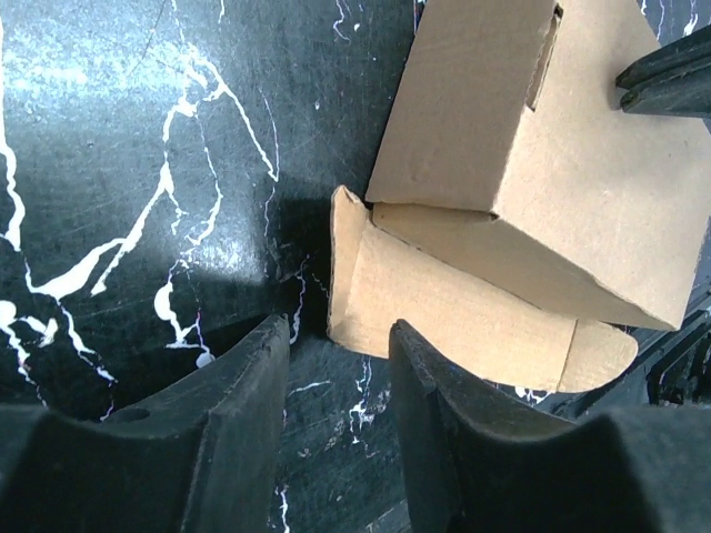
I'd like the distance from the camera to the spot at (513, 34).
I'd say 13.6 centimetres.

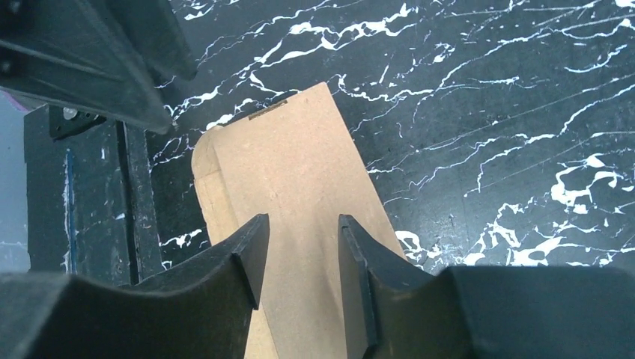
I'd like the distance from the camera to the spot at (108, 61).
I'd say 16.0 centimetres.

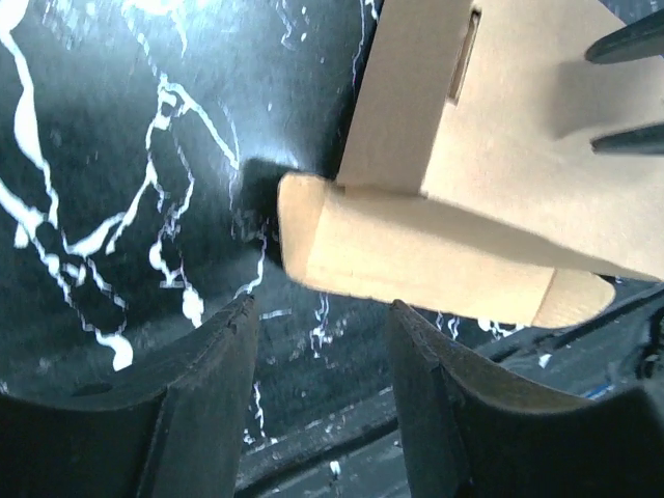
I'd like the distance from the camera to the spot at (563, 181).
I'd say 17.6 centimetres.

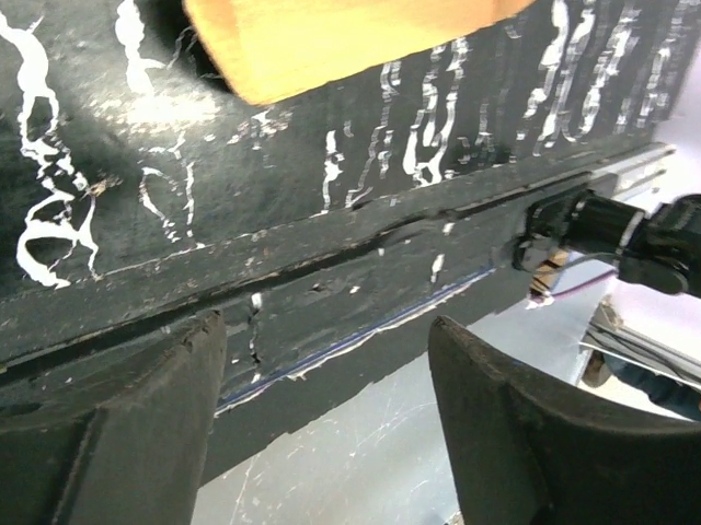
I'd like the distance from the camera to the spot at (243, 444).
I'd say 28.9 centimetres.

